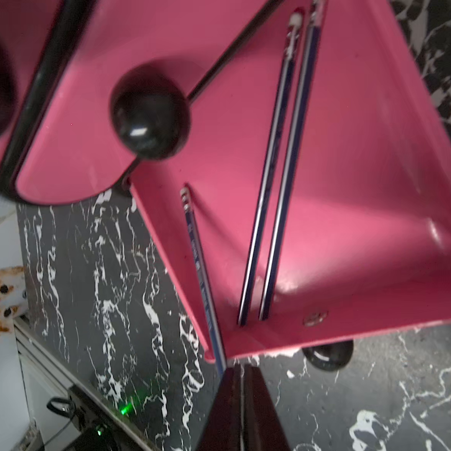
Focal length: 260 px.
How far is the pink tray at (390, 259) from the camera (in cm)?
14.3
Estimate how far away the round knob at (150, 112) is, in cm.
9.0
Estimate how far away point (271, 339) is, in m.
0.156
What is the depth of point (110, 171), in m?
0.145
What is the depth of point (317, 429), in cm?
19.6
